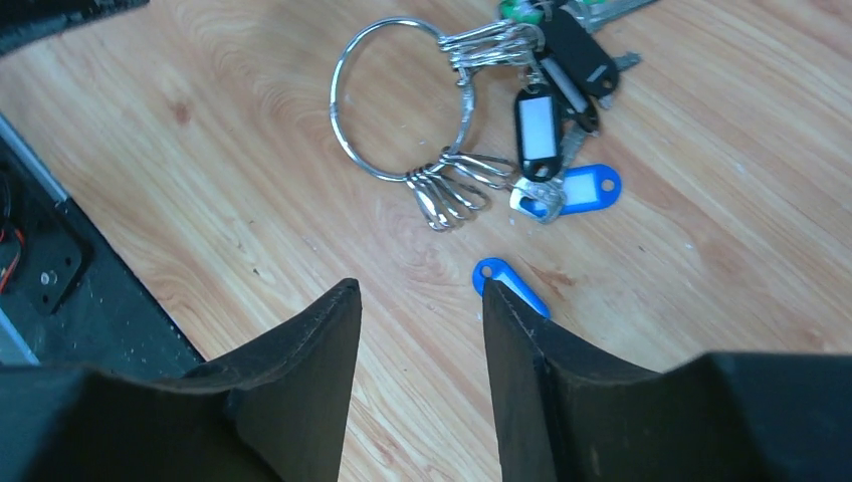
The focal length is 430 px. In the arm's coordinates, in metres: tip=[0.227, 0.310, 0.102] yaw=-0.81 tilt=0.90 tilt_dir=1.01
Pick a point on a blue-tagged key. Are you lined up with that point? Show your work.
Blue-tagged key: at (492, 268)
Where the gripper would land if it went straight down: (461, 268)
Gap right in the image ≈ 0.017 m
Gap up in the image ≈ 0.000 m
Image right, in the arm's axes = (cos(yaw), sin(yaw)) = (cos(-0.81), sin(-0.81)) = (0.689, -0.724)
Image up, in the arm's axes = (-sin(yaw), cos(yaw)) = (0.724, 0.689)
Move = gap right × image right + gap up × image up = 0.017 × (0.689, -0.724) + 0.000 × (0.724, 0.689) = (0.012, -0.012) m
Goal = tip + move = (0.227, 0.310) + (0.012, -0.012) = (0.239, 0.298) m
Length of the move = √(0.012² + (-0.012)²) = 0.017 m
Lined up (within 0.02 m)? 0.017 < 0.02, so yes
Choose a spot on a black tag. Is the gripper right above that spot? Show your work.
Black tag: at (537, 114)
Where the gripper would land if it went straight down: (461, 268)
Gap right in the image ≈ 0.041 m
Gap up in the image ≈ 0.077 m
Image right, in the arm's axes = (cos(yaw), sin(yaw)) = (cos(-0.81), sin(-0.81)) = (0.689, -0.724)
Image up, in the arm's axes = (-sin(yaw), cos(yaw)) = (0.724, 0.689)
Move = gap right × image right + gap up × image up = 0.041 × (0.689, -0.724) + 0.077 × (0.724, 0.689) = (0.084, 0.023) m
Goal = tip + move = (0.227, 0.310) + (0.084, 0.023) = (0.311, 0.333) m
Length of the move = √(0.084² + 0.023²) = 0.087 m
Lined up (within 0.02 m)? 0.087 ≥ 0.02, so no
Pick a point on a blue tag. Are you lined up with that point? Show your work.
Blue tag: at (593, 181)
Where the gripper would land if it went straight down: (461, 268)
Gap right in the image ≈ 0.067 m
Gap up in the image ≈ 0.044 m
Image right, in the arm's axes = (cos(yaw), sin(yaw)) = (cos(-0.81), sin(-0.81)) = (0.689, -0.724)
Image up, in the arm's axes = (-sin(yaw), cos(yaw)) = (0.724, 0.689)
Move = gap right × image right + gap up × image up = 0.067 × (0.689, -0.724) + 0.044 × (0.724, 0.689) = (0.078, -0.018) m
Goal = tip + move = (0.227, 0.310) + (0.078, -0.018) = (0.305, 0.292) m
Length of the move = √(0.078² + (-0.018)²) = 0.080 m
Lined up (within 0.02 m)? 0.080 ≥ 0.02, so no
